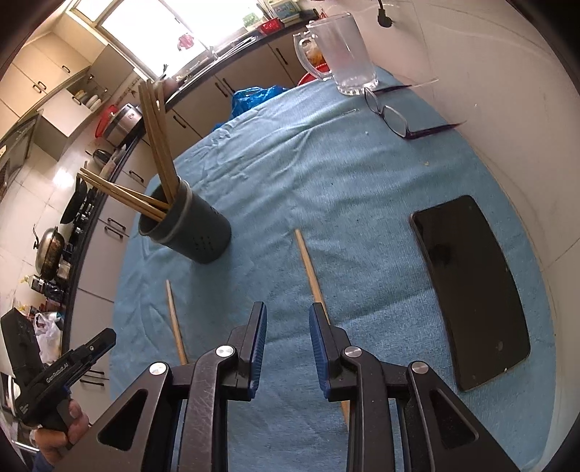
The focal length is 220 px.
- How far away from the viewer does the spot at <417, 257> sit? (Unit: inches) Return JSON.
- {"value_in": 7}
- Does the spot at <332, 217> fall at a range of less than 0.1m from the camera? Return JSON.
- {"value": false}
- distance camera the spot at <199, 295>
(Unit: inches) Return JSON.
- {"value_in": 11}
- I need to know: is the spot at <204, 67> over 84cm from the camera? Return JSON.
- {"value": true}
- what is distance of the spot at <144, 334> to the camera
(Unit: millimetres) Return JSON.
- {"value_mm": 303}
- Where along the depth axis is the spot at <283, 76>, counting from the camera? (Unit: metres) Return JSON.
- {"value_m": 1.04}
